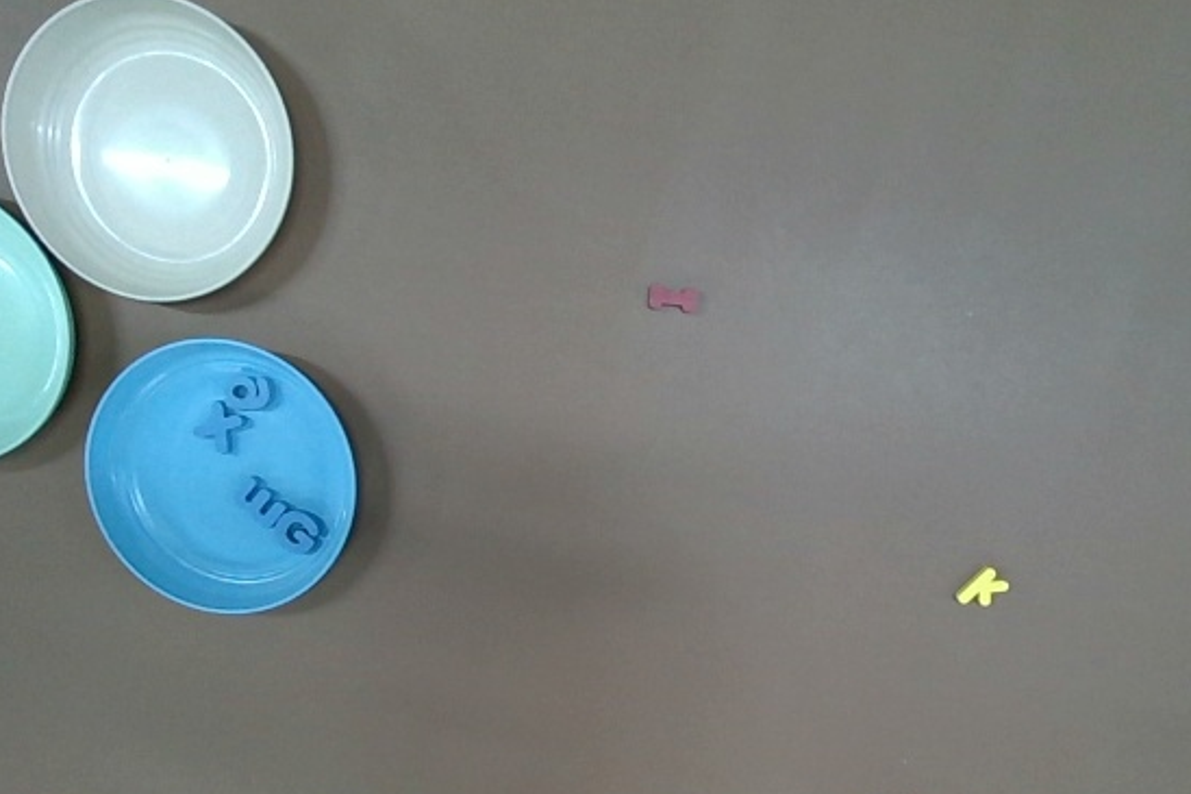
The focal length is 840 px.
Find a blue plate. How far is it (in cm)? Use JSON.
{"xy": [218, 451], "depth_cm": 61.2}
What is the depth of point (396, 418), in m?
0.61
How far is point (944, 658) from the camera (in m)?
0.62
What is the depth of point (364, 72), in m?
0.57
